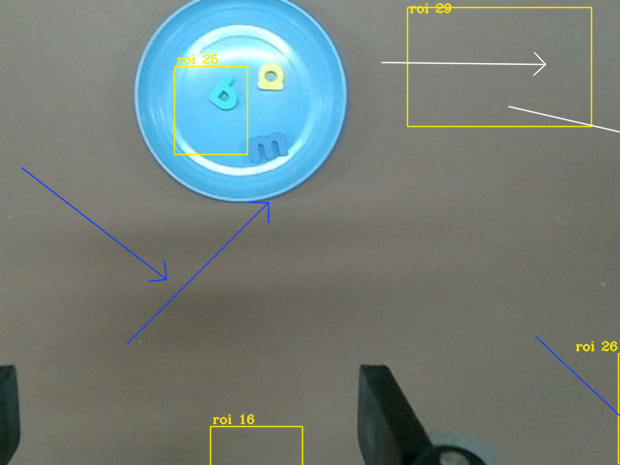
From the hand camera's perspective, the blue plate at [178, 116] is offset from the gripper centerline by 6.9 centimeters up.
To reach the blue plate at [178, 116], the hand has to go left.
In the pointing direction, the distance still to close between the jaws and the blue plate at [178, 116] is 40.7 centimeters.
